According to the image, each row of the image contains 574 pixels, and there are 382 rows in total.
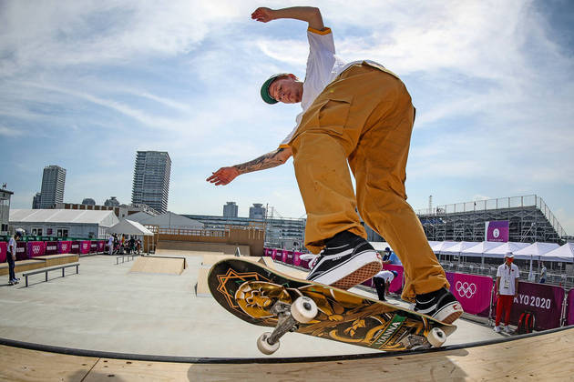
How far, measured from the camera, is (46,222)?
38594 millimetres

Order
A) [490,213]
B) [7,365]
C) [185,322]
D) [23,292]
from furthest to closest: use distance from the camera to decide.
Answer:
[490,213] > [23,292] > [185,322] > [7,365]

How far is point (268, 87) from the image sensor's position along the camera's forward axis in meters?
2.16

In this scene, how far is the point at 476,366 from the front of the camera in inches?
44.8

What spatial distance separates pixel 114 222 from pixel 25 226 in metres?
9.46

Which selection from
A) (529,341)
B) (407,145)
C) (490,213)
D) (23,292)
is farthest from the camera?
(490,213)

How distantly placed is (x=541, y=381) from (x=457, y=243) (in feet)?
97.0

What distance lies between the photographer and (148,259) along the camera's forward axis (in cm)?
1467

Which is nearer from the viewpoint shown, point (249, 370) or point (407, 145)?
point (249, 370)

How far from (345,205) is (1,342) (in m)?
1.30

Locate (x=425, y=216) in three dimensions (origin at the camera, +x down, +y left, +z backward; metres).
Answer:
(3.89, -20.80, -50.12)

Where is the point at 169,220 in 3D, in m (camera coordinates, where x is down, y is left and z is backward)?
(4.07, 16.09, -46.03)

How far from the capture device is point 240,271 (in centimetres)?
122

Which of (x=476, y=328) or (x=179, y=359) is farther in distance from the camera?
(x=476, y=328)

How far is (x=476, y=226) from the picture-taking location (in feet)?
145

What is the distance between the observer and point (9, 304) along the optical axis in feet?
22.4

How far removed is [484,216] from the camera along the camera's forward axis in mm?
43312

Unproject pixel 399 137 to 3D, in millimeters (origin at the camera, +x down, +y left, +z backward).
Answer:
(-280, -591, -1759)

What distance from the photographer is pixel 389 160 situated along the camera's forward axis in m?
1.76

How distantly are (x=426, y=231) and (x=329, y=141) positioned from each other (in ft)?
184

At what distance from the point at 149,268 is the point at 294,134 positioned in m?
13.9

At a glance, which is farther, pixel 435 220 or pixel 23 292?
pixel 435 220

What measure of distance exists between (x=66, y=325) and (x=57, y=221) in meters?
40.4
